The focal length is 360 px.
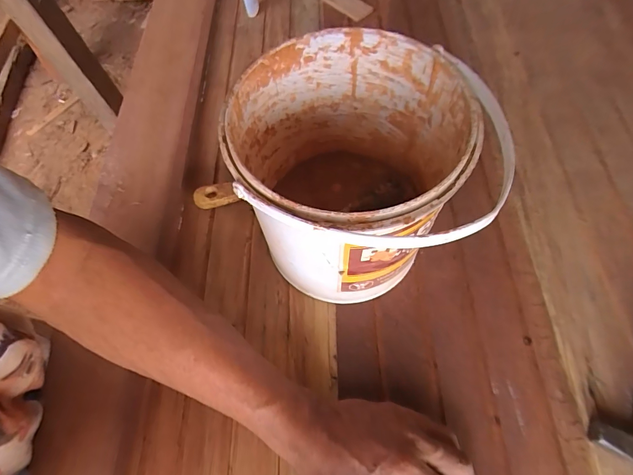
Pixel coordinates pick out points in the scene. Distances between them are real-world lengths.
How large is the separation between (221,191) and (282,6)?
42.0cm

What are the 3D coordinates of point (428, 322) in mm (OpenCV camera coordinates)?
(117, 88, 372)

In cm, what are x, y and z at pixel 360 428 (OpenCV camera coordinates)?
(3.6, 15.5, 29.1)

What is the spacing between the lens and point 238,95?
0.887 ft

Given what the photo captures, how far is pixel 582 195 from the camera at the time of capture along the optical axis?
42.6 cm

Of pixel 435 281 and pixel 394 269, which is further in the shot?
pixel 435 281

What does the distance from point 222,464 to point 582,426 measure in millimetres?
328

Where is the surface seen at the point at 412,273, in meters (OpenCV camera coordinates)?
(0.106, 0.039, 0.395)

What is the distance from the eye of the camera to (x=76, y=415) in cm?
34.8

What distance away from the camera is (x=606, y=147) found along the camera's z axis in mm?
451

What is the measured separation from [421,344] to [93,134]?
171.2cm

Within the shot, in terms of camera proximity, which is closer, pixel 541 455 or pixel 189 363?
pixel 189 363

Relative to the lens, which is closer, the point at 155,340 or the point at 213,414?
the point at 155,340

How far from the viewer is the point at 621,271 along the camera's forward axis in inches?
15.10

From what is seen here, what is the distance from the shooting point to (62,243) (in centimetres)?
25.1

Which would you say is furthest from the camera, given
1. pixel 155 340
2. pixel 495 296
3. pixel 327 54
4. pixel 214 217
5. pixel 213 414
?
pixel 214 217

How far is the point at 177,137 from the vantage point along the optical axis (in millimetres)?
497

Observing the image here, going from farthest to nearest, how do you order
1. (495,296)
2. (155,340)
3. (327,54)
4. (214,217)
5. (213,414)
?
(214,217), (495,296), (213,414), (327,54), (155,340)

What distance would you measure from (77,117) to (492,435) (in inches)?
76.46

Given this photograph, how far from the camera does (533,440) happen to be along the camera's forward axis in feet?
1.050

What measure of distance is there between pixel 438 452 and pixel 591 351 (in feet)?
0.644

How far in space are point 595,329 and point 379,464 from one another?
0.263m

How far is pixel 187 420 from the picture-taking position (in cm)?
34.0
